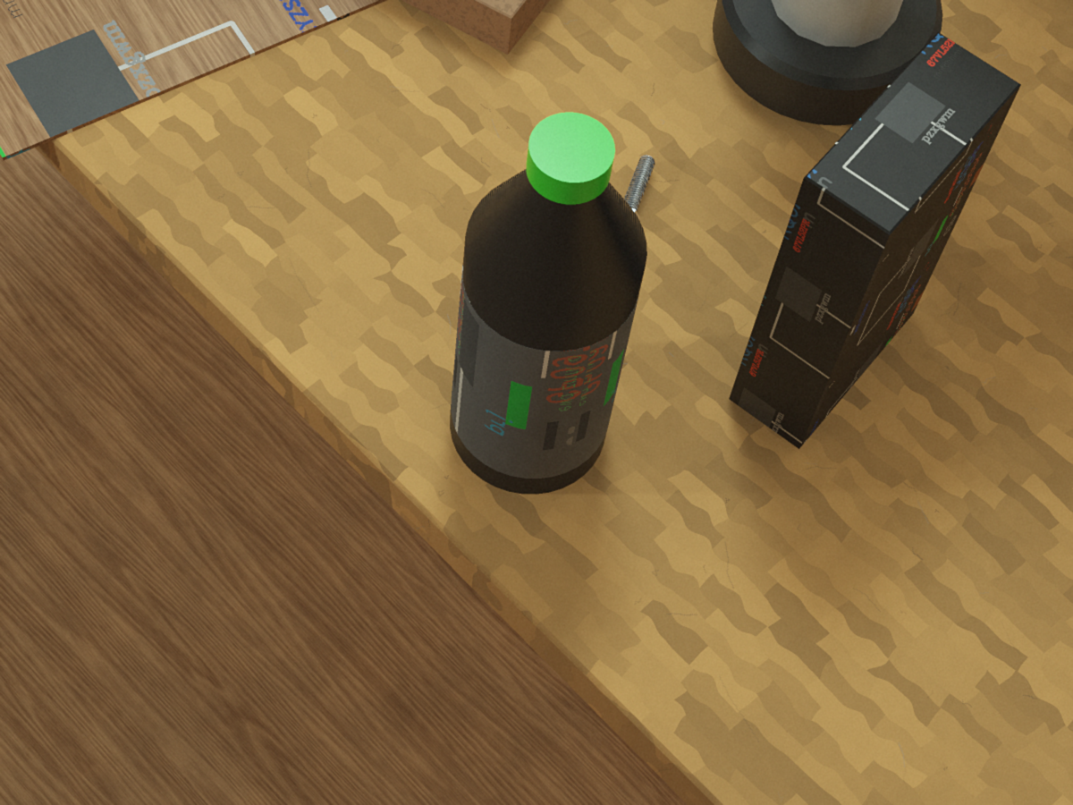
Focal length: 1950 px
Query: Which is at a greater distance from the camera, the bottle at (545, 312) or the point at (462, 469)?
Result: The point at (462, 469)
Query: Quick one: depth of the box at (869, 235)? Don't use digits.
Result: Seven hundred fourteen millimetres
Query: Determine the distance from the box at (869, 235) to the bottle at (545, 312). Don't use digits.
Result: One hundred twenty-two millimetres
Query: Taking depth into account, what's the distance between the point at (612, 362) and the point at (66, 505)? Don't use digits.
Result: Nine hundred sixty-five millimetres
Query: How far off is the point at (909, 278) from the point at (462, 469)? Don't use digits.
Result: Two hundred five millimetres
